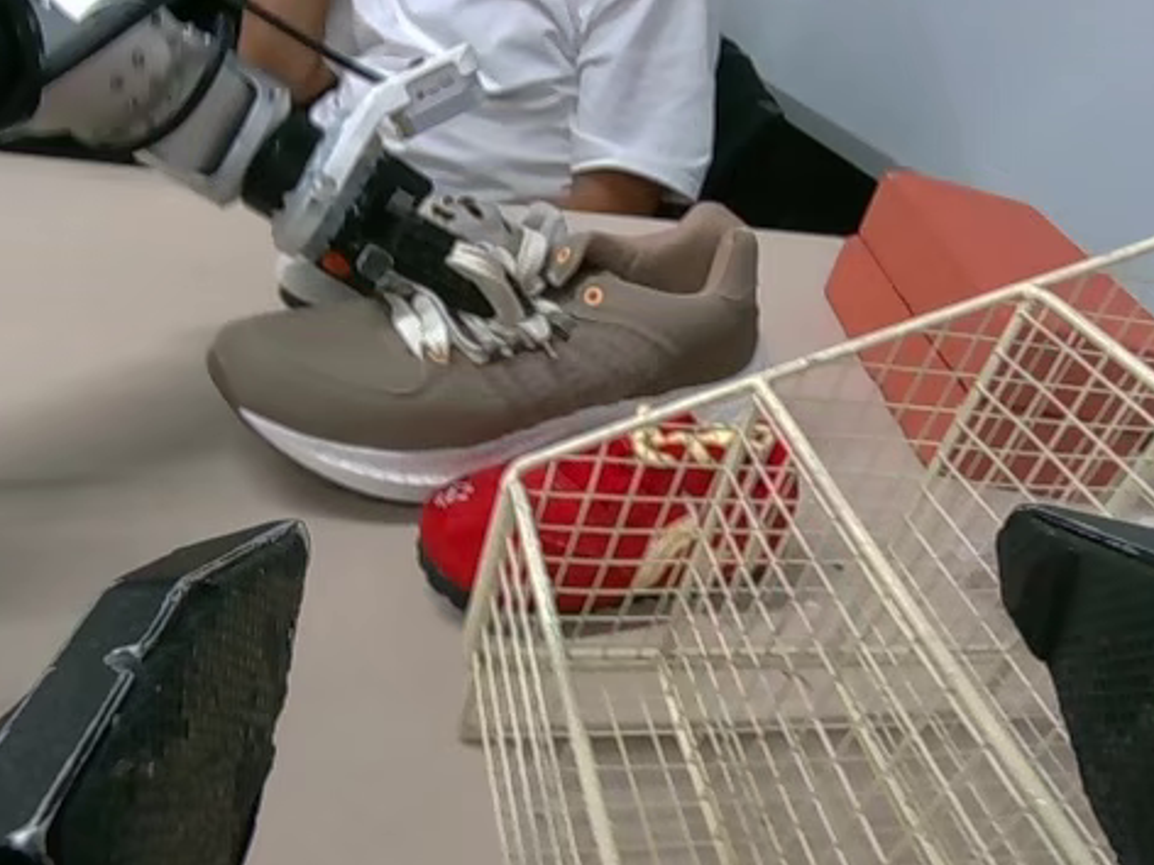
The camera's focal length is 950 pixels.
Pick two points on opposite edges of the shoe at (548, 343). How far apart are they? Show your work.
Actual size ~ 23.2 cm
Edge pixels: (258, 434), (757, 279)
Size in the image = sqrt((757 - 258)**2 + (434 - 279)**2) = 523 px
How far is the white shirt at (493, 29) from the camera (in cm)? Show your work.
Actual size ~ 38.6 cm
Edge pixels: (326, 34), (714, 23)
Size in the image = sqrt((714 - 326)**2 + (34 - 23)**2) = 388 px
Distance from the camera = focal length * actual size / size in the image = 950 * 38.6 / 388 = 94.5 cm
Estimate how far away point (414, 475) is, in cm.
37.6
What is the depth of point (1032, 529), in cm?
9.3
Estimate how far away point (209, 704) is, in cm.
7.5
